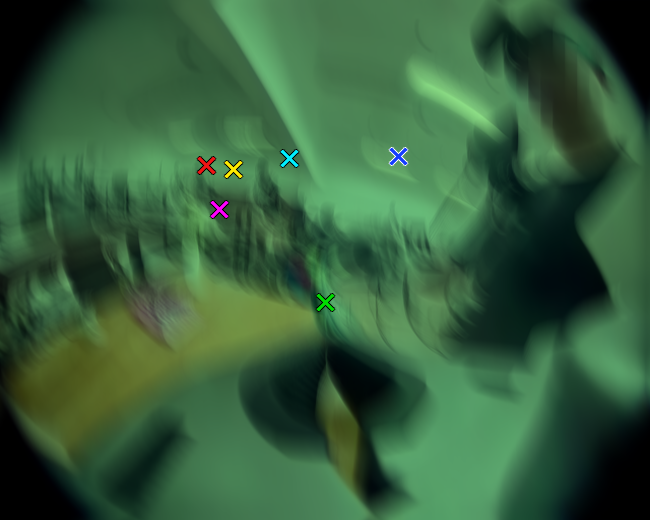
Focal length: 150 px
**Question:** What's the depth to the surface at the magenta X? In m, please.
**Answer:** about 1.57 m

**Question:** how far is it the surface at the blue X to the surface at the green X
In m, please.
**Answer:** about 5.16 m

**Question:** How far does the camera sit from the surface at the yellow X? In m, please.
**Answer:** about 4.40 m

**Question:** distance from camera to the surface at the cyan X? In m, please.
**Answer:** about 4.46 m

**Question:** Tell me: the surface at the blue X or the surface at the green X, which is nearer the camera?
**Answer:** the surface at the green X

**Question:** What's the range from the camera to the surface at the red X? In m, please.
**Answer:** about 4.24 m

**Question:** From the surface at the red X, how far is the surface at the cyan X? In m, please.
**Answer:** about 3.17 m

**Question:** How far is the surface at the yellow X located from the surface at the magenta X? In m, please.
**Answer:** about 4.26 m

